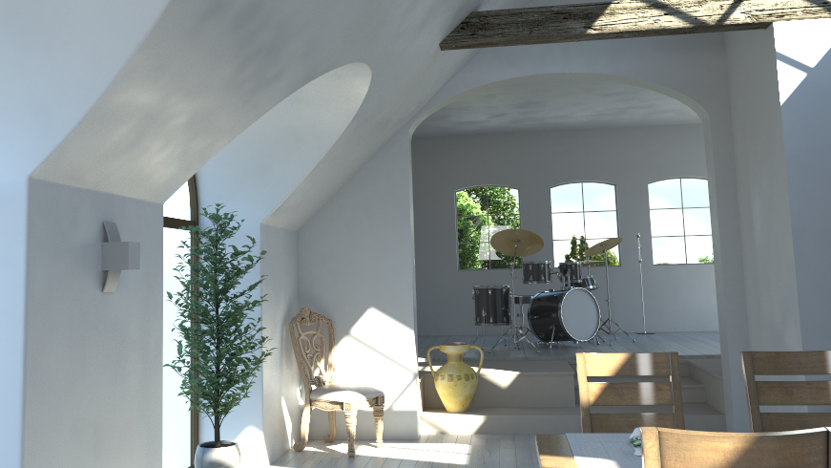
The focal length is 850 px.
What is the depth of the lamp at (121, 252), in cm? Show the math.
Endpoints: (113, 222), (113, 292)
Physical size ≈ 32.6 cm
Size in pixels = 292 − 222 = 70 px
Distance = focal length × physical size ÷ size in pixels = 850 × 32.6 ÷ 70 = 395.9 cm
